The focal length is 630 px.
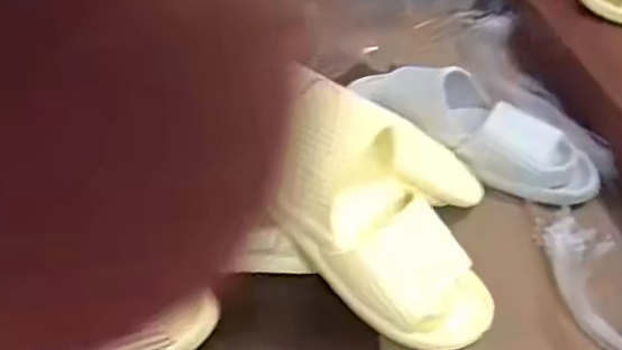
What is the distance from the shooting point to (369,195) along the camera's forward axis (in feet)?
1.628

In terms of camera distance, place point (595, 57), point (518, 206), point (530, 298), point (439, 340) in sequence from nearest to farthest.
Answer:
point (439, 340) < point (530, 298) < point (518, 206) < point (595, 57)

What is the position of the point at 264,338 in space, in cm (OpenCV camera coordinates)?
(-3.8, 13.2, 50.9)

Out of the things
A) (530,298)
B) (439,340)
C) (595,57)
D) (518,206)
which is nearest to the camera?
(439,340)

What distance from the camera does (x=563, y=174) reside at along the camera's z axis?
648 millimetres

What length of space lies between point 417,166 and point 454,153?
0.054 meters

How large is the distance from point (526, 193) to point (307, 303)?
25.8 cm

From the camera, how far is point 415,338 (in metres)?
0.489

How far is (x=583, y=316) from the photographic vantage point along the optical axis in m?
0.519

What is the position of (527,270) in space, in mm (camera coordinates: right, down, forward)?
(196, 87, 573)

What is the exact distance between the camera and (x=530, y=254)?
589mm

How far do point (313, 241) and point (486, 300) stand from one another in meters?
0.154

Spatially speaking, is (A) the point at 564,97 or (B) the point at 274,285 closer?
(B) the point at 274,285

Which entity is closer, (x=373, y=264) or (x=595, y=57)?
(x=373, y=264)

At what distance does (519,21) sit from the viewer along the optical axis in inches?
36.59

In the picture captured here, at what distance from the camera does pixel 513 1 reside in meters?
1.001

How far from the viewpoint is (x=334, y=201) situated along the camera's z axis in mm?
485

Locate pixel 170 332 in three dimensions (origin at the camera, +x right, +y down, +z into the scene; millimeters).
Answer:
(-109, 122, 489)

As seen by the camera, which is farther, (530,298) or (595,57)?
(595,57)

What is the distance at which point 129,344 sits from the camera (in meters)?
0.469

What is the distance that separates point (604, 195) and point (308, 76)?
33.5cm

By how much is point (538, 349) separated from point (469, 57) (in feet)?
1.594

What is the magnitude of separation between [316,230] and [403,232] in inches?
2.81
